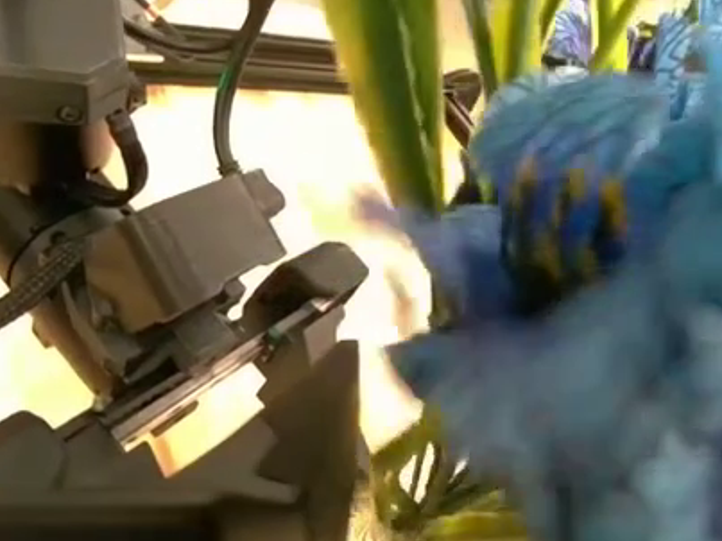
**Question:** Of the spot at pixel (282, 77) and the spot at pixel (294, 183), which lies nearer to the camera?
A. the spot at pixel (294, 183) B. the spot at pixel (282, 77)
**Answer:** A.

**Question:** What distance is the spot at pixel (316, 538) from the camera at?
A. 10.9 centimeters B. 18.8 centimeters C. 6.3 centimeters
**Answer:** C.

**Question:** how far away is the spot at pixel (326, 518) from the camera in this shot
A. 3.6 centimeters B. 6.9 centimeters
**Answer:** B.

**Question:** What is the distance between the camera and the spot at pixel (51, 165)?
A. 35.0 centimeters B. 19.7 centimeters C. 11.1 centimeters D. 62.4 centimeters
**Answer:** B.

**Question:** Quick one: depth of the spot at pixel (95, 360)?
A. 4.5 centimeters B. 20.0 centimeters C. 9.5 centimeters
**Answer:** B.

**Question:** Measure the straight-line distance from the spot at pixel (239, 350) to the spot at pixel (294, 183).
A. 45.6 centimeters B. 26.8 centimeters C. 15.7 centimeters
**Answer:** B.

